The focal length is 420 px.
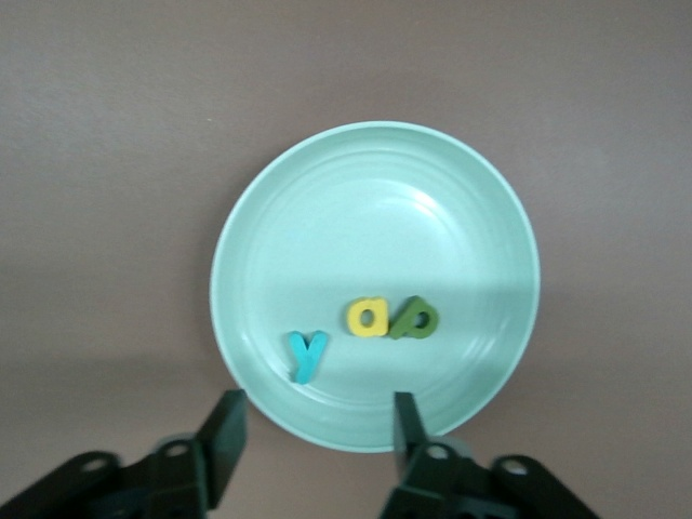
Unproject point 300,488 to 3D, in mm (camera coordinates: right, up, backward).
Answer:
(-33, -154, -281)

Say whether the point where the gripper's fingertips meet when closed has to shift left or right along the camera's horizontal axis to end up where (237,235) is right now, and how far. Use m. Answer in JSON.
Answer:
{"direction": "left", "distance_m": 0.052}

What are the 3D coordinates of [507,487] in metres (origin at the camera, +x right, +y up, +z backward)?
(0.038, -0.054, -0.099)

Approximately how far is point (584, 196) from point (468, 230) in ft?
0.305

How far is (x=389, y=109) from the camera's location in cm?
26.2

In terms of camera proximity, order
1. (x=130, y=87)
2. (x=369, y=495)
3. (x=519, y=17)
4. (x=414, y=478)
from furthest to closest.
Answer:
1. (x=369, y=495)
2. (x=519, y=17)
3. (x=130, y=87)
4. (x=414, y=478)

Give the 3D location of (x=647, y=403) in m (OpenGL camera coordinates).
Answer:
(0.228, -0.109, -0.316)

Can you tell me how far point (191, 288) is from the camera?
10.07 inches

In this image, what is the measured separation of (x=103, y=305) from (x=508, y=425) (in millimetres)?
283

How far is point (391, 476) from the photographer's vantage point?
29.1cm

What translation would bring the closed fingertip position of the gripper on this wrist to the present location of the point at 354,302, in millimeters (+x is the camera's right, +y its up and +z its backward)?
(14, 34, -100)

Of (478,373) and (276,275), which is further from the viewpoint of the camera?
(478,373)

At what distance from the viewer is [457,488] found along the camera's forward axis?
0.336 ft

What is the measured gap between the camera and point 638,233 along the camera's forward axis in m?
0.299

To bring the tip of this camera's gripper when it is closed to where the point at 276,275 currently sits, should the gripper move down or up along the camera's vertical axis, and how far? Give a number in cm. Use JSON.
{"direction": "up", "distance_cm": 5.1}

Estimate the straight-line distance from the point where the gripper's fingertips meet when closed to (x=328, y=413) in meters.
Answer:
0.108

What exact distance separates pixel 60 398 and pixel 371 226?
21.7 cm

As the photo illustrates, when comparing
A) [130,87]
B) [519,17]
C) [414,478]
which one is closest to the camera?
[414,478]

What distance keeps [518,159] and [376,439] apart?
8.10 inches

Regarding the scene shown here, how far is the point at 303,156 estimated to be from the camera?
23.7 centimetres

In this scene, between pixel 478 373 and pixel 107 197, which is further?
pixel 478 373

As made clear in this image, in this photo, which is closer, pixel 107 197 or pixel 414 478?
pixel 414 478

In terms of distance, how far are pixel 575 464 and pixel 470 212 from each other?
0.696ft

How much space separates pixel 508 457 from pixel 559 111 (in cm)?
24.9

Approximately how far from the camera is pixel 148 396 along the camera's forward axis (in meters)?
0.259

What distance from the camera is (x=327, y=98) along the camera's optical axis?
0.255m

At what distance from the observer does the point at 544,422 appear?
0.304 m
